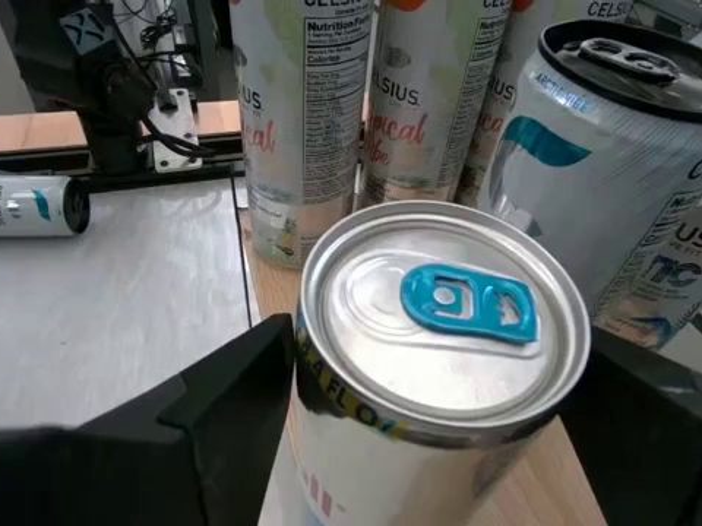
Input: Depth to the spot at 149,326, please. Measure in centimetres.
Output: It's about 41.7 cm away.
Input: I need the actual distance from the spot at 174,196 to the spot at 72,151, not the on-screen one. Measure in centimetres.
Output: Best guess: 13.4 cm.
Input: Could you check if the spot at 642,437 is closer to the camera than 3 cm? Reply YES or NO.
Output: NO
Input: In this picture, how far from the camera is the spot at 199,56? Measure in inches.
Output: 75.6 in or so.
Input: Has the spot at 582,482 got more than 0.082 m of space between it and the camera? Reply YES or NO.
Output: YES
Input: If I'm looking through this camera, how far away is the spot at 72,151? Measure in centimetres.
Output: The spot at 72,151 sits about 55.5 cm away.
